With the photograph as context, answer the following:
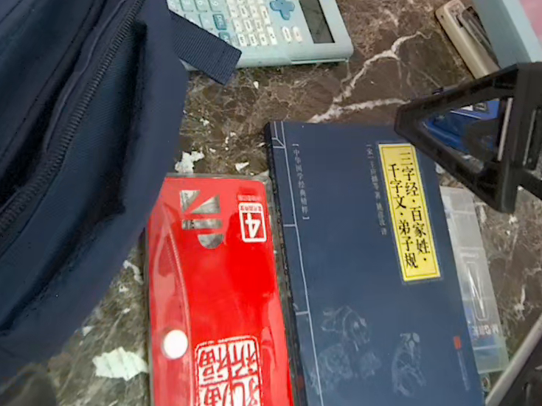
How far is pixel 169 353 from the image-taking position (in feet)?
0.87

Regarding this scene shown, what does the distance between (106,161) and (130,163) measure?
0.02 meters

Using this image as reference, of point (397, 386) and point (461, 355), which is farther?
point (461, 355)

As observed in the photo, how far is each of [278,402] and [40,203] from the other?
16.4 centimetres

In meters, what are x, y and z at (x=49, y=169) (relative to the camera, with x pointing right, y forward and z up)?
(-0.081, 0.184, 0.013)

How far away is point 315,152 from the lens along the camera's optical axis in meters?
0.34

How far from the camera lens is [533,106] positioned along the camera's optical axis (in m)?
0.21

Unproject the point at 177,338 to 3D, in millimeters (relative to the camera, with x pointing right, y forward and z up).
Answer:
(-48, 269, -62)

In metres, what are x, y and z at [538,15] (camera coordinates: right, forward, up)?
(0.328, 0.570, 0.216)

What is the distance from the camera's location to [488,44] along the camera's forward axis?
0.48m

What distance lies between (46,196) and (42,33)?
0.236 feet

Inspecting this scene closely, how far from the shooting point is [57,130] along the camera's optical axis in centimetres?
19.0

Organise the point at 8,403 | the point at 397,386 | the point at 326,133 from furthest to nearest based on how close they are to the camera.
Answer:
the point at 326,133 > the point at 397,386 > the point at 8,403

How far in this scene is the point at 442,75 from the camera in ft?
1.51

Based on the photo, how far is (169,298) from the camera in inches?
10.72

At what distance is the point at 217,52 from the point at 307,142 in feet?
0.28

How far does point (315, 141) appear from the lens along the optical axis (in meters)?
0.35

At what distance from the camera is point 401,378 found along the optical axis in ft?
1.08

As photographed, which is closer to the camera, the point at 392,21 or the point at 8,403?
the point at 8,403

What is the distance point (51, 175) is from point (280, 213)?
160 mm

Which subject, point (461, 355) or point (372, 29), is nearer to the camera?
point (461, 355)

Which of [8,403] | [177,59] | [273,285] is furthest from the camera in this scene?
[273,285]

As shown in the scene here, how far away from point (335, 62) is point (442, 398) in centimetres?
23.7
